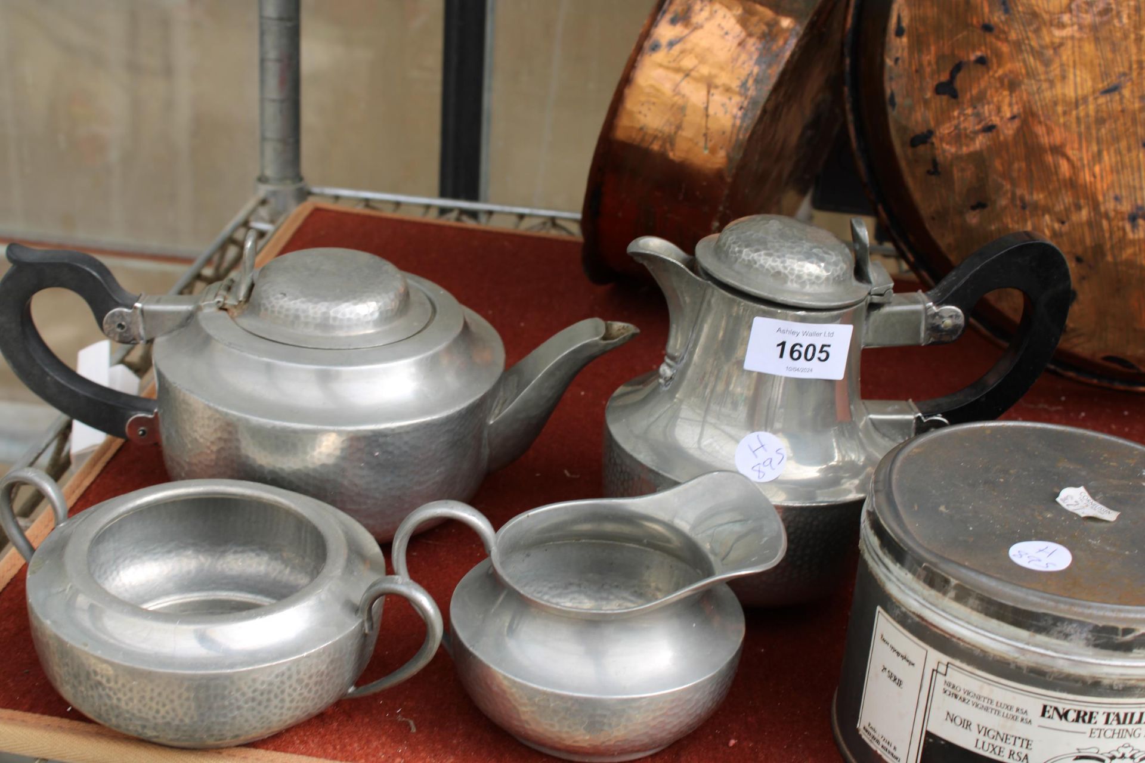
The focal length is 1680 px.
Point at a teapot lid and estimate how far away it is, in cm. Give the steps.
Pixel: (333, 301)
Edge pixels: (240, 306), (432, 306)
Apparent size = 432 − 240 = 192 px
Actual size ≈ 8.5 cm
Depth = focal length × actual size ÷ apparent size = 1680 × 8.5 ÷ 192 = 74.4 cm
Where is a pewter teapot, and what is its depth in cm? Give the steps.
Pixel: (807, 373)
Edge pixels: (605, 459), (1068, 270)
Apparent size = √((1068 − 605)² + (459 − 270)²) = 500 px
Actual size ≈ 21.9 cm
Depth = focal length × actual size ÷ apparent size = 1680 × 21.9 ÷ 500 = 73.6 cm
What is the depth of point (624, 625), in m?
0.65
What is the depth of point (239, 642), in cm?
62.9
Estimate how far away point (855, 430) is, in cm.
75.2
